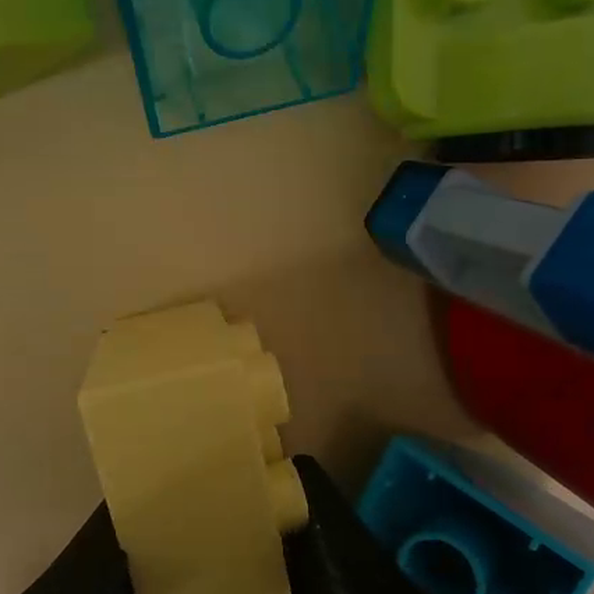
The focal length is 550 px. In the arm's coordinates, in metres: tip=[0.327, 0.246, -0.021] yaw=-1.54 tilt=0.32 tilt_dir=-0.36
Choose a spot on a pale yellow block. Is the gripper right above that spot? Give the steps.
Pale yellow block: at (184, 442)
Where the gripper would land: (219, 491)
Error right in the image ≈ -0.007 m
Error up in the image ≈ 0.021 m
Image right, in the arm's axes = (cos(yaw), sin(yaw)) = (cos(-1.54), sin(-1.54)) = (0.031, -1.000)
Image up, in the arm's axes = (-sin(yaw), cos(yaw)) = (1.000, 0.031)
Move = error right × image right + error up × image up = -0.007 × (0.031, -1.000) + 0.021 × (1.000, 0.031) = (0.021, 0.008) m
Target = tip + move = (0.327, 0.246) + (0.021, 0.008) = (0.348, 0.254) m
Length of the move = √(0.021² + 0.008²) = 0.022 m
Lined up (within 0.02 m)? 0.022 ≥ 0.02, so no
